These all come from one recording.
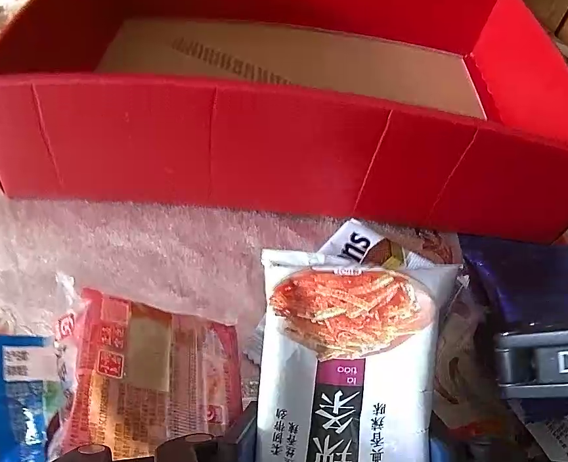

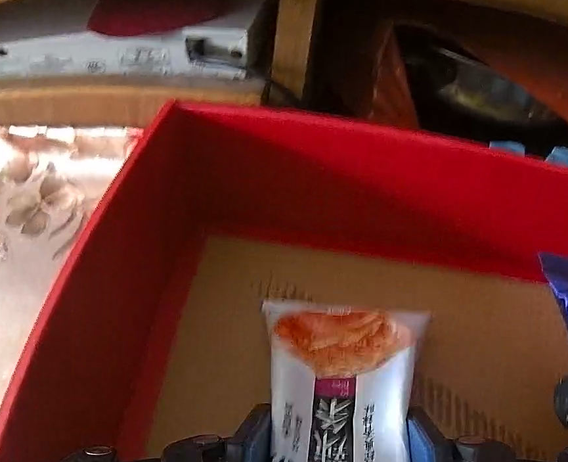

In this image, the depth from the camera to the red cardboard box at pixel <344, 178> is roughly 21.3 cm.
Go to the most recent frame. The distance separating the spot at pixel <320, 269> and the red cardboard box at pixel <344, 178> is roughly 4.3 cm.
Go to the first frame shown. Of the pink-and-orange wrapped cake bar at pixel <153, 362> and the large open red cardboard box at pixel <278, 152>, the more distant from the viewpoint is the large open red cardboard box.
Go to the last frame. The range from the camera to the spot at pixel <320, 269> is 22.5 cm.
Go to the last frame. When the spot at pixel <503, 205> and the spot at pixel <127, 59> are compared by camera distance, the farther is the spot at pixel <127, 59>.
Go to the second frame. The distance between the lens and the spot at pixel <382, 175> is 20.8 cm.
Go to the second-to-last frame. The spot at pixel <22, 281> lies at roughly 18.4 cm from the camera.
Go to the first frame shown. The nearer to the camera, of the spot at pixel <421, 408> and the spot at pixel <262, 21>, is the spot at pixel <421, 408>.
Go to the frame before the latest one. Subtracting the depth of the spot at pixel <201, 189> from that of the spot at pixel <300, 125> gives -2.8 cm.
